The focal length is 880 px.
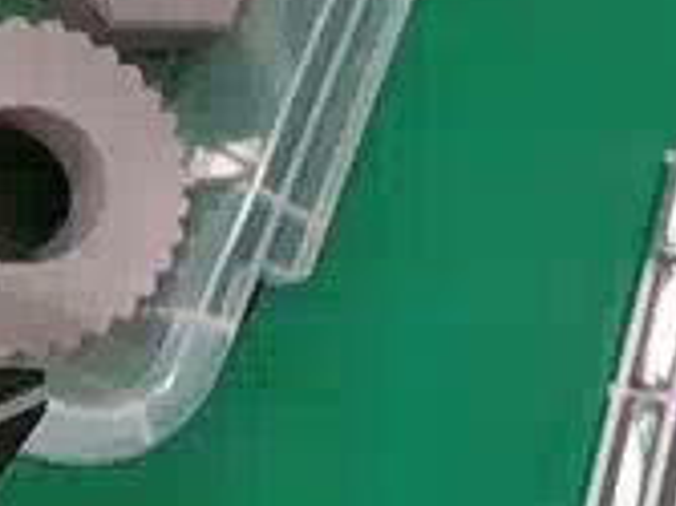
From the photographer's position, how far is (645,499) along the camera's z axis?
48.2 centimetres

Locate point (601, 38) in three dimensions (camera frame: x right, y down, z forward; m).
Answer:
(0.173, -0.140, 0.550)

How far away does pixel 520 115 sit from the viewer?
0.516 m

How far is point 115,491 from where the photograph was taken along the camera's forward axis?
0.400m

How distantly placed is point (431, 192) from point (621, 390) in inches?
6.83

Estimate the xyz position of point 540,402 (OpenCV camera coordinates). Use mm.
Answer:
(120, 88, 514)

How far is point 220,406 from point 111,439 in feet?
0.548

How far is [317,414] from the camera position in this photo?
17.63 inches

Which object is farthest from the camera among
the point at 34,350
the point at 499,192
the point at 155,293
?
the point at 499,192

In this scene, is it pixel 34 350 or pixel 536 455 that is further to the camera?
pixel 536 455

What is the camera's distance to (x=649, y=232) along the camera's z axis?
1.842ft

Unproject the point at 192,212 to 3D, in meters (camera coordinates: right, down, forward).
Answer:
(-0.051, -0.015, 0.318)

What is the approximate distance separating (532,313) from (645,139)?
0.151 meters

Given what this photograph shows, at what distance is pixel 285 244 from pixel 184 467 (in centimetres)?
16.8

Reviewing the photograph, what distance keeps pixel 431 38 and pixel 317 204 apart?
0.751 feet

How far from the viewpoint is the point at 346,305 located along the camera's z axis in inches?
18.00

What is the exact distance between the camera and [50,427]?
25.3 centimetres

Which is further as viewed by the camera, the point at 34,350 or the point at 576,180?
the point at 576,180

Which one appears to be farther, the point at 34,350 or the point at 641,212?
the point at 641,212

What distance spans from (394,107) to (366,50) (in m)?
0.173

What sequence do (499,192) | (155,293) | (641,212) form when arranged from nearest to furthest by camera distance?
1. (155,293)
2. (499,192)
3. (641,212)

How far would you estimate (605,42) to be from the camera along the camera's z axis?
55.1 cm

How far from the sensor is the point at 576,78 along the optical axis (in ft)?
1.767
